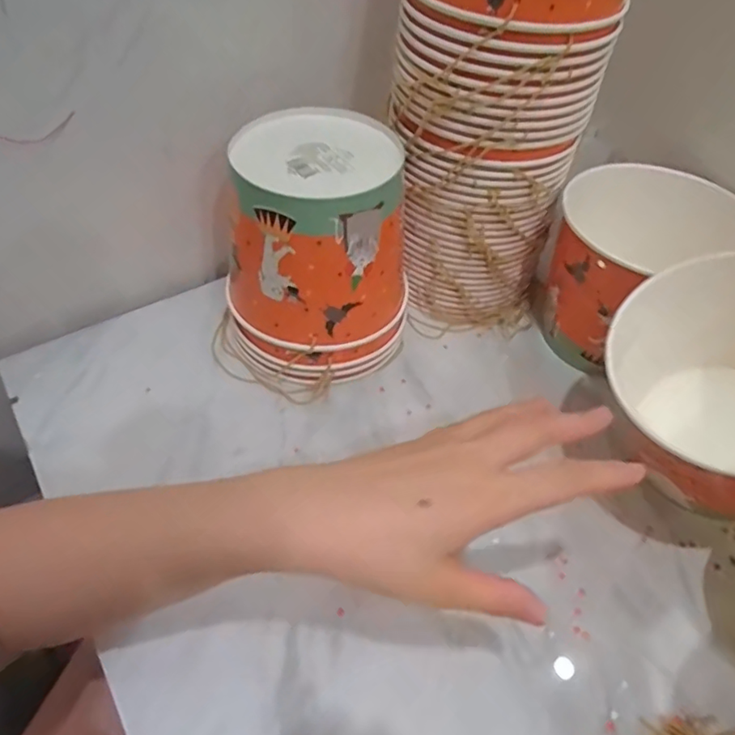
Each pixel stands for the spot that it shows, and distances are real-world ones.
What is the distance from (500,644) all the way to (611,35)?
1.391 ft

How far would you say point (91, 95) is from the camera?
0.41 meters

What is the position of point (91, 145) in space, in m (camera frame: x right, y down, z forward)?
(-0.216, -0.174, 0.440)

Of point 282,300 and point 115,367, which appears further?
point 115,367

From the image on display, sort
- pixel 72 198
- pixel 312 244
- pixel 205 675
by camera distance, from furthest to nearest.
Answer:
pixel 72 198 → pixel 312 244 → pixel 205 675

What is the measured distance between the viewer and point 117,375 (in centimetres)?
49.6

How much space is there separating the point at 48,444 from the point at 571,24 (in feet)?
1.60

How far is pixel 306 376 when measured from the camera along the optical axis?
0.49 metres

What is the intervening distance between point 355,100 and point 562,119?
0.685ft

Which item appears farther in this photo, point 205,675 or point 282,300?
point 282,300

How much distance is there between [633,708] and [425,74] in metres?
0.45

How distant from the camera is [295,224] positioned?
1.277 feet

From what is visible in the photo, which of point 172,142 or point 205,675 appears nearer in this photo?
point 205,675

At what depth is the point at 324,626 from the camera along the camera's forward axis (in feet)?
1.23

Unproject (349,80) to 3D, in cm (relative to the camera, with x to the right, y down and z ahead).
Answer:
(-1.7, -26.9, 52.6)

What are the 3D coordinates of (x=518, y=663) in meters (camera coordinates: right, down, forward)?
(0.098, 0.192, 0.364)

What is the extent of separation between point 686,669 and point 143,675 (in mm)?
350

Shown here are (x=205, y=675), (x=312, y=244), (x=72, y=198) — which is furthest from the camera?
(x=72, y=198)

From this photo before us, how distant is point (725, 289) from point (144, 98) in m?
0.46

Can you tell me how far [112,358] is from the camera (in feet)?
1.67

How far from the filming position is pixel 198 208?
1.716 feet

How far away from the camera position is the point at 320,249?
1.319ft

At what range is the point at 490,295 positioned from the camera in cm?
54.3
